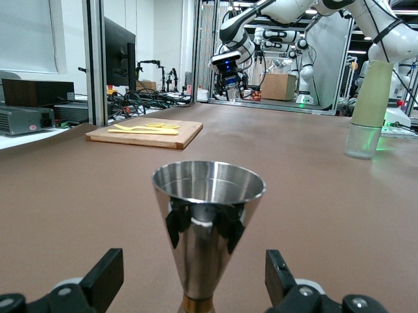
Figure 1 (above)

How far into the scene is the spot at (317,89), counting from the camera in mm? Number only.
2937
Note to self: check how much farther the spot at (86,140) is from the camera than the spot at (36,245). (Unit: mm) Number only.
373
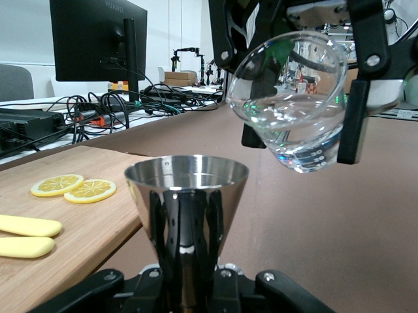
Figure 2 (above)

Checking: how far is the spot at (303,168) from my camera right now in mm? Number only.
169
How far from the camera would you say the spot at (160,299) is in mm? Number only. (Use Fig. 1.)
184
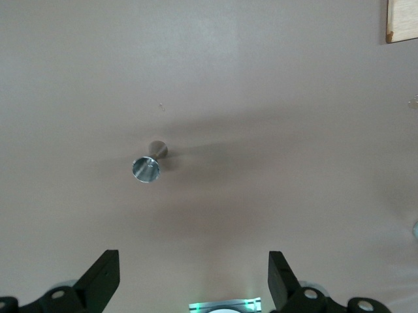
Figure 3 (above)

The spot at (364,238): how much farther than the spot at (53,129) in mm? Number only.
99
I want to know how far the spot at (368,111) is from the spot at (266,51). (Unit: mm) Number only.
248
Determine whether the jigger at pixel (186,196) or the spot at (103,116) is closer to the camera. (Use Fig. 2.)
jigger at pixel (186,196)
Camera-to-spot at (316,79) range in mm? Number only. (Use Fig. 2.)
164
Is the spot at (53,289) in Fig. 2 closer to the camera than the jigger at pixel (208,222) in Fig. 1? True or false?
false
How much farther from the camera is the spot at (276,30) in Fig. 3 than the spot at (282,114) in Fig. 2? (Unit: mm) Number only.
297
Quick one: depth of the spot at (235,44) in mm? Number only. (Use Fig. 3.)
476
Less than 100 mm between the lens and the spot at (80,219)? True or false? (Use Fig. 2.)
false
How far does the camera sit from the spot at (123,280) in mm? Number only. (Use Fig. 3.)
654
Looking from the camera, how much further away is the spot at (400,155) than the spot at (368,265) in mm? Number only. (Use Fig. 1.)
467
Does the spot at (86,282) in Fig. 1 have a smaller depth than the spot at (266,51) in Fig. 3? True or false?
true
